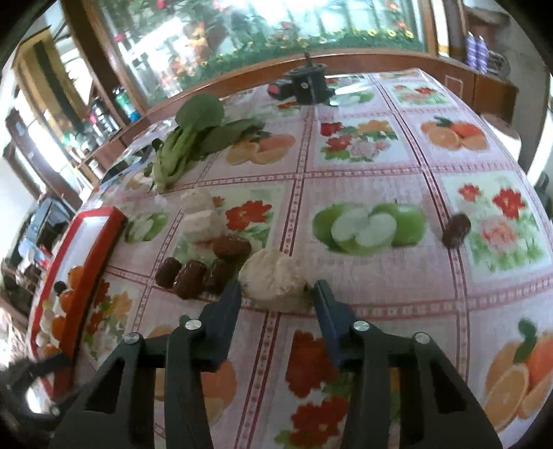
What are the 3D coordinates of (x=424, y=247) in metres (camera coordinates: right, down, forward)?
(0.101, 0.012, 0.117)

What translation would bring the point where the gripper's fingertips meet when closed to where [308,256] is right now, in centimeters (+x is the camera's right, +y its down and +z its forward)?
(2.2, -1.9, 1.4)

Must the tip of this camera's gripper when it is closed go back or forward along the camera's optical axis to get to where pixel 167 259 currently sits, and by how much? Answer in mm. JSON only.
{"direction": "forward", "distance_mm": 28}

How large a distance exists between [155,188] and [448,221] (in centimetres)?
34.4

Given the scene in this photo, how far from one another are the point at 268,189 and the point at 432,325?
172 millimetres

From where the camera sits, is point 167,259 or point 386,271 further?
point 167,259

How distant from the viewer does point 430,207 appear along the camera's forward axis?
131 millimetres

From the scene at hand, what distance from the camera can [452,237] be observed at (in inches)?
4.02

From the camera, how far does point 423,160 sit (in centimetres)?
15.7

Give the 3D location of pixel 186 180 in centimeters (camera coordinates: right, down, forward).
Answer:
(-11.3, -6.5, 25.1)

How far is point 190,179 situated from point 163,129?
338mm

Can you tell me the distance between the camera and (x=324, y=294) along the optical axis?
100 mm

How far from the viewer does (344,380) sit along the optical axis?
3.56 inches

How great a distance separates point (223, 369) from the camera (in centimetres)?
11.1

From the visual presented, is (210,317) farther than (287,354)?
No

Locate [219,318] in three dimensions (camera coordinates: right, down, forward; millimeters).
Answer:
(-24, 38, 84)

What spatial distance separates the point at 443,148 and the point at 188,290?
26.6 cm

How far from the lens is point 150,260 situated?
18.6 cm

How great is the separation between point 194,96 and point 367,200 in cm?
32.2

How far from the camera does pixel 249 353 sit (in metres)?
0.11

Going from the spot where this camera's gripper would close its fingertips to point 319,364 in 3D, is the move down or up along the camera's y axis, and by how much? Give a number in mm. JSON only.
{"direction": "down", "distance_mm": 39}

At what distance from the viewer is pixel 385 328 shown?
0.327ft

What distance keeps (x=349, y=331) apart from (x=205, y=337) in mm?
57

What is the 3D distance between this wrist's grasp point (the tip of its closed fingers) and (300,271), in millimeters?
24

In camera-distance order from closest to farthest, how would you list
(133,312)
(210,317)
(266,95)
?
(210,317)
(133,312)
(266,95)

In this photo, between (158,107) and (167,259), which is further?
(158,107)

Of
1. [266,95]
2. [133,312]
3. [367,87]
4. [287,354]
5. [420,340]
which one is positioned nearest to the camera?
[420,340]
